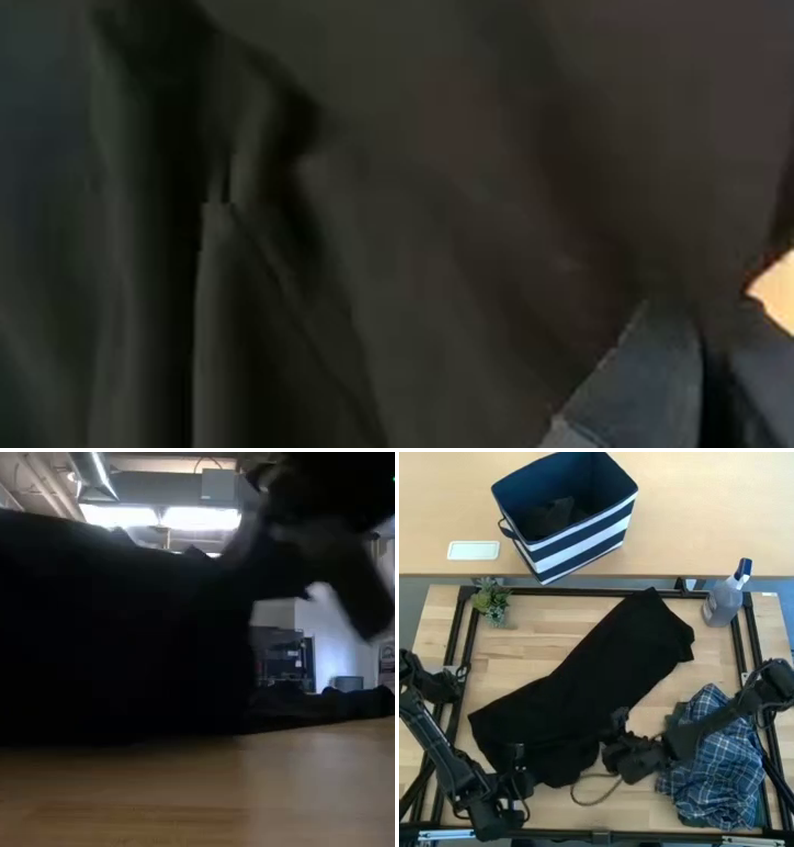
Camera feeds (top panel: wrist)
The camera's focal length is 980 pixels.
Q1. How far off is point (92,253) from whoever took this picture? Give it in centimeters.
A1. 24 centimeters

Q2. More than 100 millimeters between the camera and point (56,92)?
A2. yep

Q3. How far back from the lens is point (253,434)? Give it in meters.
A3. 0.20 meters

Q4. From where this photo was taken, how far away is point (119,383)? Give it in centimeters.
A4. 22 centimeters

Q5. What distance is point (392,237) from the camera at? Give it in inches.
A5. 8 inches

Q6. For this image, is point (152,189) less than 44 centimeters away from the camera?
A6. yep

